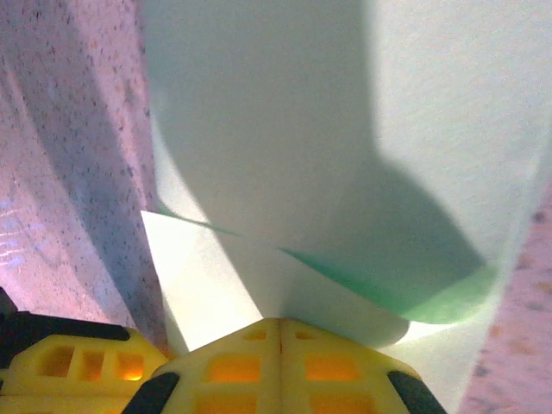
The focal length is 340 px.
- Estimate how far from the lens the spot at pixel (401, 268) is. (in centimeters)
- approximately 6.9 cm
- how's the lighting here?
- Bright and uneven, with strong shadows
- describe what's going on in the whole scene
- A yellow gripper with slotted fingers comes in from the bottom of the frame over pale, paper-like material. Part of the material looks folded or overlapping, with a green tint along the edge. It lies on a speckled pinkish surface with shadows across it.
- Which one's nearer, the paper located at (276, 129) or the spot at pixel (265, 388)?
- the spot at pixel (265, 388)
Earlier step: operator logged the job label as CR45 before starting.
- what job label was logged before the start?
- The job label logged was CR45.
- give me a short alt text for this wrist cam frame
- Yellow gripper fingers over pale paper-like sheets on a speckled pinkish surface.
